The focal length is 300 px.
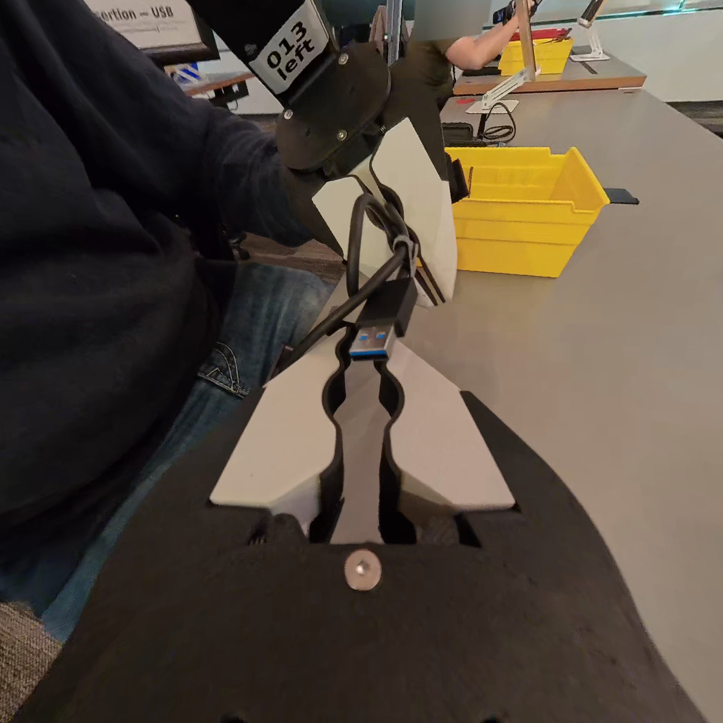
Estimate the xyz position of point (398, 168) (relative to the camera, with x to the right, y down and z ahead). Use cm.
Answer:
(1.9, -9.7, 15.3)

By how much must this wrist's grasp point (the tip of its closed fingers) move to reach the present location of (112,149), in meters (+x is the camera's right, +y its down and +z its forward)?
(-0.222, -0.174, 0.118)

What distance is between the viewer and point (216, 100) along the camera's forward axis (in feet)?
7.792

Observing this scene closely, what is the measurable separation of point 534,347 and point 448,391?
0.290 meters

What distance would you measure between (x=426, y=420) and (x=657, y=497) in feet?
0.854

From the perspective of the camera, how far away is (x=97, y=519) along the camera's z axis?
264mm

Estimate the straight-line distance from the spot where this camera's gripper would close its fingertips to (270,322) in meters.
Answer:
0.275

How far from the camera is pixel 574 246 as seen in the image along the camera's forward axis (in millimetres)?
370

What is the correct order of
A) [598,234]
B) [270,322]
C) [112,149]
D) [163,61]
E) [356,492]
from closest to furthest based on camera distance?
[356,492]
[112,149]
[270,322]
[598,234]
[163,61]

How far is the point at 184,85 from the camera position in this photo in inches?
82.65

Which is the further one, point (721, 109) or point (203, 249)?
point (721, 109)

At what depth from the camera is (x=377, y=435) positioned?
27.4 cm

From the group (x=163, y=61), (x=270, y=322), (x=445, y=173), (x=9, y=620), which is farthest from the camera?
(x=9, y=620)

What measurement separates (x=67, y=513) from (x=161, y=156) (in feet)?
1.109

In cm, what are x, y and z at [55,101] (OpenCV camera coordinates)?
(-23.8, -20.3, 23.6)

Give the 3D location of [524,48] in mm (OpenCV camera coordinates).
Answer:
(564, -1083, 1051)

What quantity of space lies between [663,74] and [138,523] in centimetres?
556.3

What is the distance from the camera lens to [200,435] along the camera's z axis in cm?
31.5

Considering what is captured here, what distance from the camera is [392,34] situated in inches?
53.64

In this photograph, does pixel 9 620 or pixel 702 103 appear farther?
pixel 702 103

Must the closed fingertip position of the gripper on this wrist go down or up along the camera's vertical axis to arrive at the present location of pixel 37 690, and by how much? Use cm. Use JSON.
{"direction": "down", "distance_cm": 5.9}

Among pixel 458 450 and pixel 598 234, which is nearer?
pixel 458 450

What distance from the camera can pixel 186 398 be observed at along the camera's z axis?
316mm

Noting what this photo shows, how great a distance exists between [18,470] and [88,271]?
148mm

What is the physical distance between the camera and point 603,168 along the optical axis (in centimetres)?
67.7

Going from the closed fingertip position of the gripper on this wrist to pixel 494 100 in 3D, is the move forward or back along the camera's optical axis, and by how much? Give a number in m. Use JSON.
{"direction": "forward", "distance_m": 0.971}

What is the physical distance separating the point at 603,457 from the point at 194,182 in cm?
48.1
